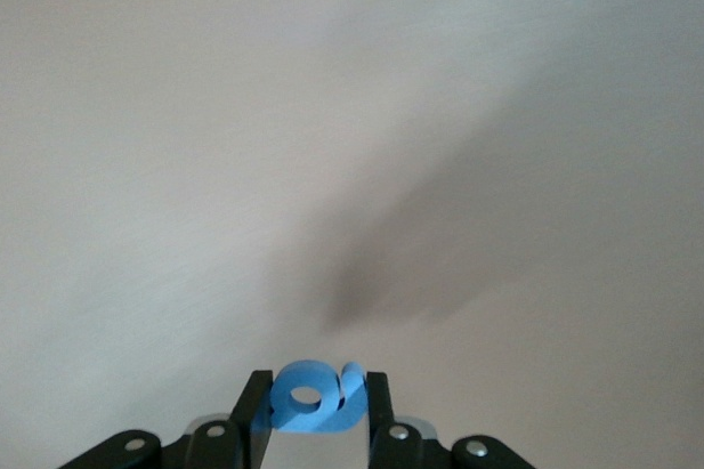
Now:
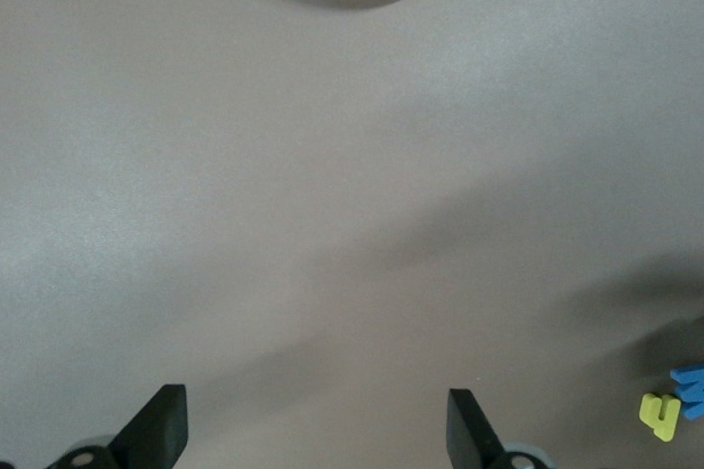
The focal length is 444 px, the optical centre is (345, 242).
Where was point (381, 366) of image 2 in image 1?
[606, 369]
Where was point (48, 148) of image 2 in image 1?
[72, 227]
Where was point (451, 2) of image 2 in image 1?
out of view
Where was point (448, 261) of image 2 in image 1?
[668, 189]
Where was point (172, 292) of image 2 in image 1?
[289, 358]
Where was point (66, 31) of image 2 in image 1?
[35, 63]
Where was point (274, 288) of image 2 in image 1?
[421, 309]
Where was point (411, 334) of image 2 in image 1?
[638, 312]
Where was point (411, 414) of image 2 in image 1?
[669, 422]
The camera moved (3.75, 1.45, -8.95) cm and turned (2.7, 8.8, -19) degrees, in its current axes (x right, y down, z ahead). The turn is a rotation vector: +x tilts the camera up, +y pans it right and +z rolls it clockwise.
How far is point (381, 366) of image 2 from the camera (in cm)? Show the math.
Same point in image 1: (606, 369)
Lens distortion: small
Corrected for the turn = (606, 369) rotated by (-2.7, -8.8, 19) degrees = (472, 446)
Disparity in x = 472 - 381 = 91 px
Pixels from centre = 472 - 345 = 127 px
Depth = (focal length × move right - pixels from centre × move ahead) / disparity = (444 × 3.75 - 127 × (-8.95)) / 91 = (1665 - (-1136.65)) / 91 = 2801.65 / 91 = 30.8 cm
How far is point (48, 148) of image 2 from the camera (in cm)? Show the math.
Same point in image 1: (72, 227)
Lens distortion: small
Corrected for the turn = (72, 227) rotated by (-2.7, -8.8, 19) degrees = (-10, 137)
Disparity in x = -10 - 48 = -58 px
Pixels from centre = -10 - 345 = -355 px
Depth = (focal length × move right - pixels from centre × move ahead) / disparity = (444 × 3.75 - (-355) × (-8.95)) / (-58) = (1665 - 3177.25) / (-58) = -1512.25 / (-58) = 26.1 cm
